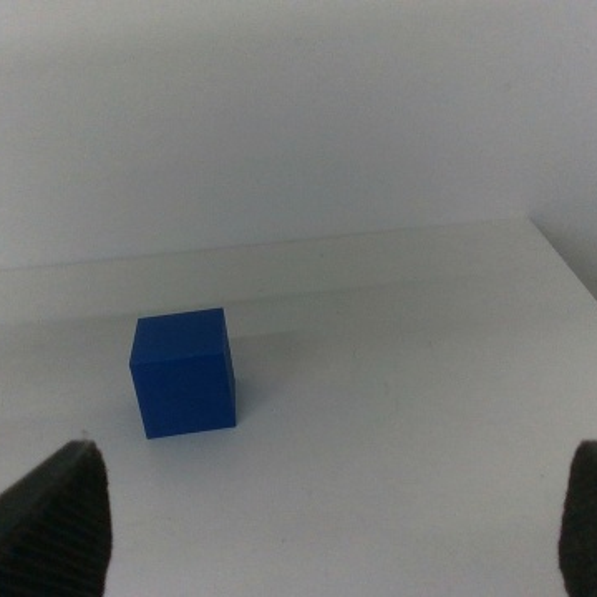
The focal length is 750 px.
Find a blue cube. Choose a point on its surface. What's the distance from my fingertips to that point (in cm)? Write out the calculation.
Where the fingertips would meet: pixel (332, 504), depth ≈ 11.9 cm
Blue cube: pixel (183, 373), depth ≈ 39.6 cm
Ahead = object depth - fingertip depth = 39.6 - 11.9 = 27.7 cm
Right of the fingertips ≈ -6.2 cm
Down from the fingertips ≈ 0.6 cm
Total distance = √(ahead² + right² + down²) = √(27.7² + (-6.2)² + 0.6²) = 28.4 cm
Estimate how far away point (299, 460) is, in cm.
39.2
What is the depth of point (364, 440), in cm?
40.1
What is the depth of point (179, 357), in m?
0.392
